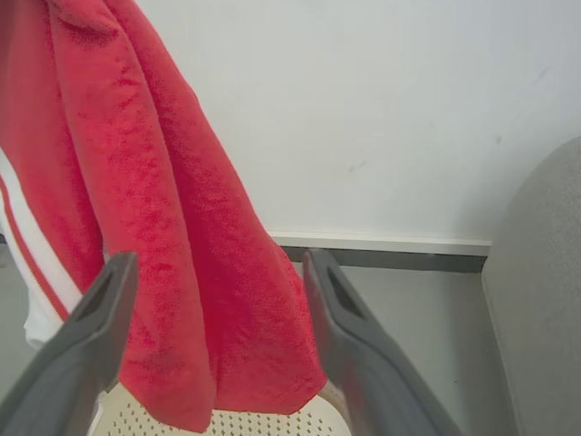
[INFO] depth to the spot at column 340, row 13 (inches): 21.9
[INFO] range to the spot at column 366, row 30 (inches): 22.2
[INFO] front-most of the spot at column 487, row 200, the spot at column 40, row 70: spot at column 40, row 70
[INFO] larger camera distance the spot at column 130, row 118 or the spot at column 407, row 44: spot at column 407, row 44
[INFO] depth of the spot at column 466, row 76 (inches): 22.8
[INFO] real distance the spot at column 366, row 30 to the spot at column 466, row 76 (inches): 5.6
[INFO] the spot at column 407, row 44 / the spot at column 40, row 70 distance (inches): 19.8
